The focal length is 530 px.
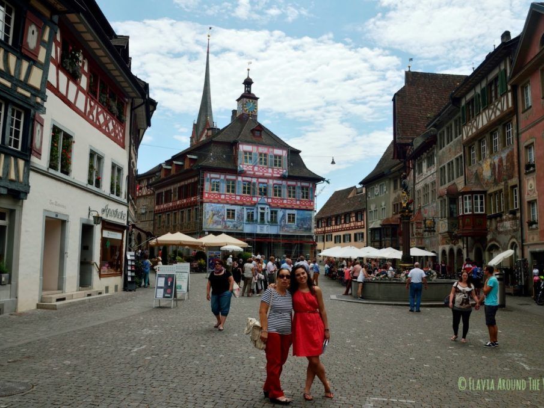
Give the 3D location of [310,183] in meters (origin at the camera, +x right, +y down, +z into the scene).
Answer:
(4.30, -2.30, 58.67)

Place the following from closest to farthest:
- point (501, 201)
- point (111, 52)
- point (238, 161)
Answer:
point (111, 52) → point (501, 201) → point (238, 161)

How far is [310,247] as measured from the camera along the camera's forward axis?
57.6m

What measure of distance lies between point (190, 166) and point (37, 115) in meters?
42.4

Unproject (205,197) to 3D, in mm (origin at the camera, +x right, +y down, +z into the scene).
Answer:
(-6697, -636, 53526)

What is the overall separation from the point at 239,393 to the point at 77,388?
76.6 inches

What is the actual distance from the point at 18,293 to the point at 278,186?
43.5 meters

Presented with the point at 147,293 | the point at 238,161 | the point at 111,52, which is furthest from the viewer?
the point at 238,161

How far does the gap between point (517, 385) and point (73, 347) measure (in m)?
7.12

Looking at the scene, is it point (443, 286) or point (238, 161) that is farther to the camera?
point (238, 161)

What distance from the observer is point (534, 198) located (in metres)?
24.2

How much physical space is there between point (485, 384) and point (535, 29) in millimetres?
22524

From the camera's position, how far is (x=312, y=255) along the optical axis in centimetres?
5736

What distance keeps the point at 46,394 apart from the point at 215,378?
2.08m

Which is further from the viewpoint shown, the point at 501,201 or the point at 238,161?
the point at 238,161

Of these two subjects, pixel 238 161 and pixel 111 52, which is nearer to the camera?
pixel 111 52

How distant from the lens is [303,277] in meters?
6.25

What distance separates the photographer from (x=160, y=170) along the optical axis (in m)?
71.3

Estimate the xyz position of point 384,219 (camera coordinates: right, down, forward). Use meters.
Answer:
(10.91, 1.48, 51.15)

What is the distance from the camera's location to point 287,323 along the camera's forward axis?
6.20 meters

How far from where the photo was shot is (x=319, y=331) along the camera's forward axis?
20.2 ft

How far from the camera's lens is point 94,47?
61.0 ft

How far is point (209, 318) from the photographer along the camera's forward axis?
556 inches
